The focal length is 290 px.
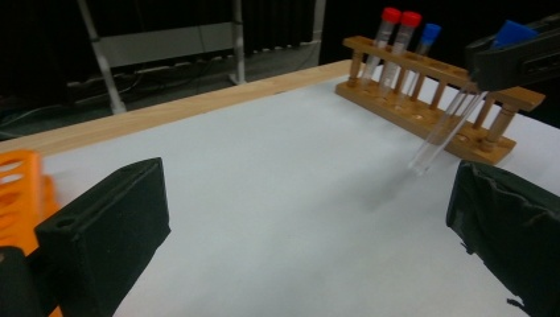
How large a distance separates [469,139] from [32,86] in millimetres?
1799

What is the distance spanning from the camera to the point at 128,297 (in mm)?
196

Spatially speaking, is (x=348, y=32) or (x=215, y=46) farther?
(x=215, y=46)

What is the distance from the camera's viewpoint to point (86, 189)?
0.897 ft

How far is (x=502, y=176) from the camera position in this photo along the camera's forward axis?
72 mm

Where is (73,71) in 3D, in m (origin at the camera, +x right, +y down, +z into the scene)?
(-1.263, -0.533, 1.741)

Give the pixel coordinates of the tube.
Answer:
[443,135]

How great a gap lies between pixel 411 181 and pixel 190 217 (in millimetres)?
226

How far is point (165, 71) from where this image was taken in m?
2.02

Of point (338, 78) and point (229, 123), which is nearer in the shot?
point (229, 123)

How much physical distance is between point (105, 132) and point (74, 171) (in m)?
0.11

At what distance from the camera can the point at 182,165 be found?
0.31 metres

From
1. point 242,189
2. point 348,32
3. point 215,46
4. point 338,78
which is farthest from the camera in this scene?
point 215,46

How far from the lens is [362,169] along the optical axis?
1.036 ft

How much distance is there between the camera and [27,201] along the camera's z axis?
19.9 cm

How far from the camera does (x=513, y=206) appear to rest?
6.5 centimetres

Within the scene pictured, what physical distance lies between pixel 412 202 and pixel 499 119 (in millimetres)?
140

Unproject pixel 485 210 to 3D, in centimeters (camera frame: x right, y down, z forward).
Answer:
(5.2, 1.3, 7.2)
